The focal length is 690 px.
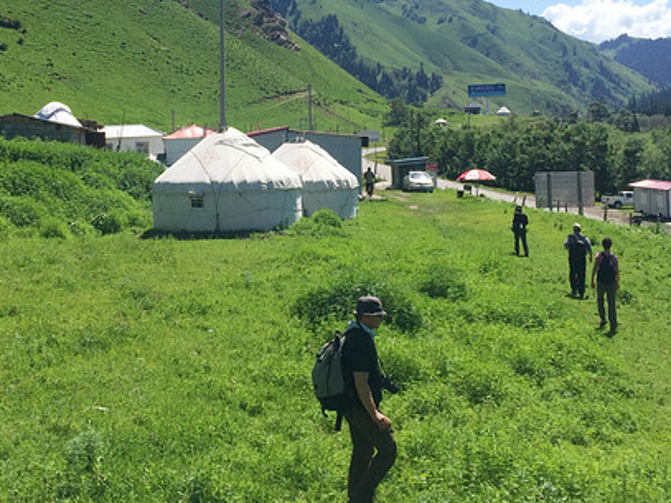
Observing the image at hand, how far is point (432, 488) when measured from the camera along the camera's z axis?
6320mm

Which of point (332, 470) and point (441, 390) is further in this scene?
point (441, 390)

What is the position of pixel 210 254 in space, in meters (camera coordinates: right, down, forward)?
(-3.86, 0.10, 20.99)

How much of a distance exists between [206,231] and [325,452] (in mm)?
20149

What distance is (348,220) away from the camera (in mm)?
33235

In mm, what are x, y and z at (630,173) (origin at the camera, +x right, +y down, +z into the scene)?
(32273, -8501, 75967)

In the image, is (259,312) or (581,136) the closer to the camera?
(259,312)

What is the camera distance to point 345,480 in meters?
6.71

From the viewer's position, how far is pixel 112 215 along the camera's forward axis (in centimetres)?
2594

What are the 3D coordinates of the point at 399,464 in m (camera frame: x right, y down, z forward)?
(0.66, 2.20, 7.13)

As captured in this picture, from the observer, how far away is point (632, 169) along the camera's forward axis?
75964 mm

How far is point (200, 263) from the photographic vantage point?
19.3 meters

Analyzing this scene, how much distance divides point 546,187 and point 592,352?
118 ft

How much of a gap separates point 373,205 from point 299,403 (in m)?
33.8

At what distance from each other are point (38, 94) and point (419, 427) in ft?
238

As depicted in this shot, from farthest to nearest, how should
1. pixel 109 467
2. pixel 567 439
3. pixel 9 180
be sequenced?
pixel 9 180
pixel 567 439
pixel 109 467

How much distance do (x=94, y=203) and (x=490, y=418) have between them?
71.7 feet

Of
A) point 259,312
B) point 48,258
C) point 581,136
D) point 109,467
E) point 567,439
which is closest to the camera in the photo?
point 109,467

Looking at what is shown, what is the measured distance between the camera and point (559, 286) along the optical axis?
18.3 metres

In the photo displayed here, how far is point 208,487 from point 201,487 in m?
0.07

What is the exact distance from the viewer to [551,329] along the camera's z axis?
512 inches

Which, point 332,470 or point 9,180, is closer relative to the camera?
point 332,470

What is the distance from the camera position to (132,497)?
619 centimetres
